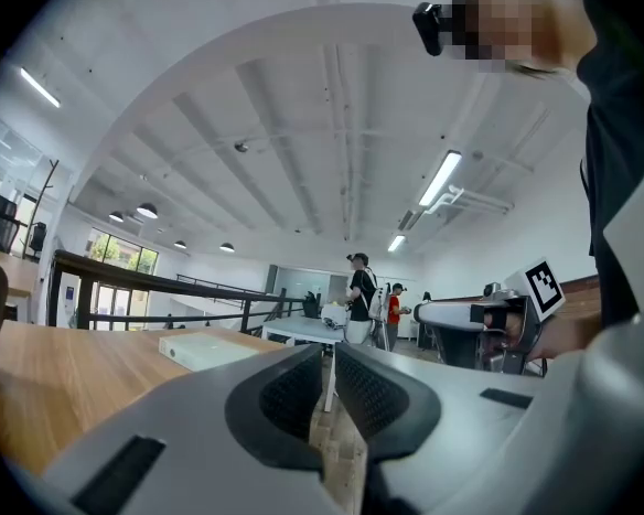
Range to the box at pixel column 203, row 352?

Approx. 50.0 centimeters.

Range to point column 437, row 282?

Approx. 469.4 centimeters.

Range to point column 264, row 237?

Approx. 713.5 centimeters.

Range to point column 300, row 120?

Approx. 233.2 centimeters.

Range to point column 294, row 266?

Approx. 682.1 centimeters.

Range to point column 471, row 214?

Approx. 311.3 centimeters.

